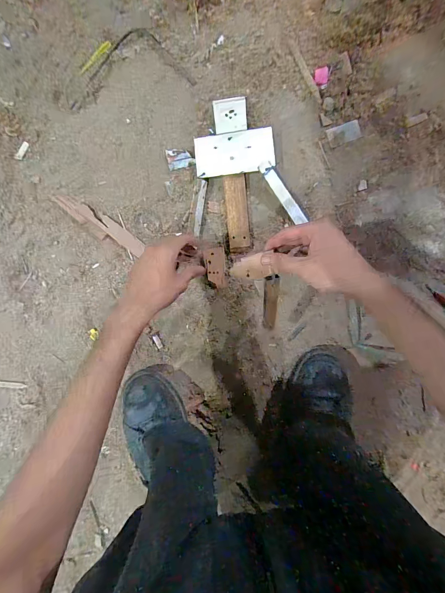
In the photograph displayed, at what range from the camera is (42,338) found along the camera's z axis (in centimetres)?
49.9

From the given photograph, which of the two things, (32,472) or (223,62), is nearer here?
(32,472)

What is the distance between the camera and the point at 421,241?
50.7cm

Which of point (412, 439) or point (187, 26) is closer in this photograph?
point (187, 26)

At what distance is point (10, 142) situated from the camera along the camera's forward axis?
46.4 cm

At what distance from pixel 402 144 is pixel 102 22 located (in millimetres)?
510

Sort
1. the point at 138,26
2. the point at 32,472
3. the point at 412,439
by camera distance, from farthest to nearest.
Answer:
1. the point at 412,439
2. the point at 138,26
3. the point at 32,472

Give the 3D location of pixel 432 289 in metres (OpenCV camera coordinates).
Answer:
(0.371, -0.012, 0.521)

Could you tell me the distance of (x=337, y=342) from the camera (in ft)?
1.717

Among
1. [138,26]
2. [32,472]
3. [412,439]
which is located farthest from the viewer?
[412,439]

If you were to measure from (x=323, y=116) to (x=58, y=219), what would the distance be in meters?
0.469

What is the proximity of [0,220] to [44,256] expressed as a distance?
85mm

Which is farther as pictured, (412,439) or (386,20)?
(412,439)

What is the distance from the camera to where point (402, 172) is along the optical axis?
0.498m

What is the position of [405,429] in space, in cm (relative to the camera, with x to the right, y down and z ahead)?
(34.1, 24.8, 55.1)

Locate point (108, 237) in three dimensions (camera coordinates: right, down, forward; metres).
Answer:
(-0.189, -0.098, 0.488)

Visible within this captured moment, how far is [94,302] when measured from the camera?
1.626 ft

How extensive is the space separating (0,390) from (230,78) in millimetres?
637

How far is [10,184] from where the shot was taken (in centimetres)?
47.0

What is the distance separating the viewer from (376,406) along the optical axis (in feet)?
1.764

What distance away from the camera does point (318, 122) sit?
49.2cm

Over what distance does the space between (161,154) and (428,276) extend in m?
0.500

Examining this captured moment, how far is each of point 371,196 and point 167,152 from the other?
34.8cm
